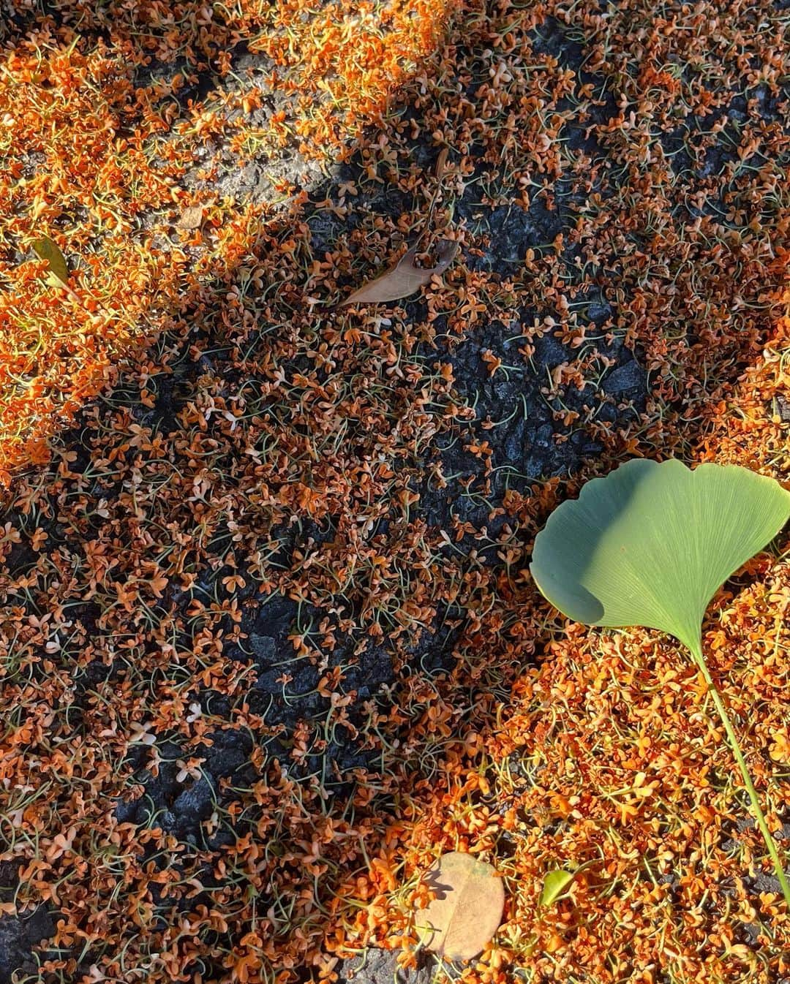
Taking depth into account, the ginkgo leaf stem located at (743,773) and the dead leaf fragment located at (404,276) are 16.7 cm apart.
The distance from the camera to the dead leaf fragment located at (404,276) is 33.1 cm.
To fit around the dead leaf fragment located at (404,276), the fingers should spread 1.0 cm.
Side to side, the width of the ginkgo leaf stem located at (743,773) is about 0.2 cm.
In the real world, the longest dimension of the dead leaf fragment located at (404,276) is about 3.8 cm.
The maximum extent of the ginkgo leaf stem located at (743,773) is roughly 7.3 cm.
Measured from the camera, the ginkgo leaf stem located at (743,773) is 29.9 cm away.
